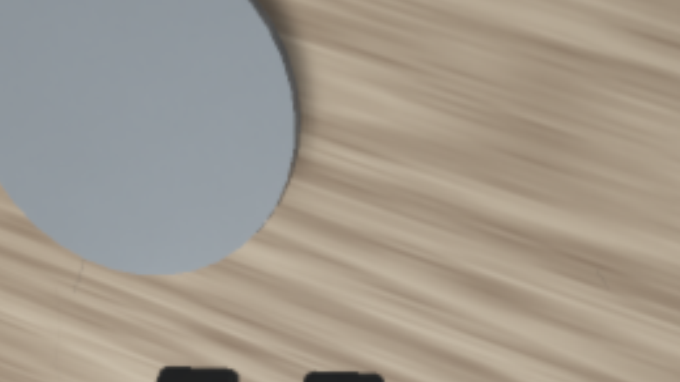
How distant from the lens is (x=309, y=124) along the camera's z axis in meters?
0.29

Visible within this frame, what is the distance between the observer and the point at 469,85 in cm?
27.8

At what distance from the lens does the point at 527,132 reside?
0.28 m

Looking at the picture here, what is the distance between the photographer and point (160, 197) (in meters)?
0.31

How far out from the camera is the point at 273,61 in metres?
0.29

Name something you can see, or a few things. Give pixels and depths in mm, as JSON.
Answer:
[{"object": "coaster", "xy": [132, 98], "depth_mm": 302}]

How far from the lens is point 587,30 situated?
0.872ft

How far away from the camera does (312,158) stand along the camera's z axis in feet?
0.97

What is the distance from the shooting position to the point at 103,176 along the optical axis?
31.2 cm
